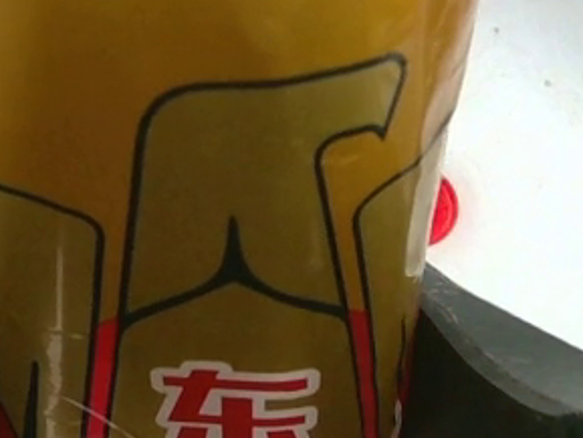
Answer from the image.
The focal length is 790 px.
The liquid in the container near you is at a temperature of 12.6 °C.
Give the 3D distance separating the amber bottle at 192,67 and the point at 206,227.
1.6 centimetres
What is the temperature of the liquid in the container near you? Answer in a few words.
12.6 °C
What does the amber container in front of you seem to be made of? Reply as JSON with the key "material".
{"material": "plastic"}
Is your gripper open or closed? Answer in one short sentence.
I can't tell, because my gripper's jaws aren't clearly visible.
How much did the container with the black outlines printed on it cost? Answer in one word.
Unknown
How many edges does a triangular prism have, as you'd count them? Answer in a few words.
Nine edges
I'd like the distance from the camera to the amber bottle at 192,67.
6.2 centimetres
